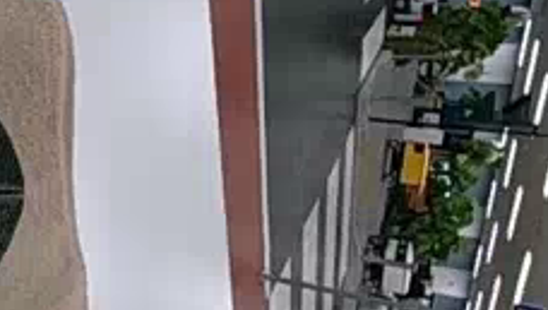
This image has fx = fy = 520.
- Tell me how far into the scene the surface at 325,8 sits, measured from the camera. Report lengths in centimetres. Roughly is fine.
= 464
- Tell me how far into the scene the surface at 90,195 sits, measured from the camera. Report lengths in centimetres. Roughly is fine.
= 33
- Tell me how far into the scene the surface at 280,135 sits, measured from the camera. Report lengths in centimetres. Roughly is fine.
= 385
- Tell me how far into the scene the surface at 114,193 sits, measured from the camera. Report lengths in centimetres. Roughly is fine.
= 35
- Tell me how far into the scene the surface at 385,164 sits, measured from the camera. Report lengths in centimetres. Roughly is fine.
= 963
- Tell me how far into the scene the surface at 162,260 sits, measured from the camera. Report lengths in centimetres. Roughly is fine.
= 43
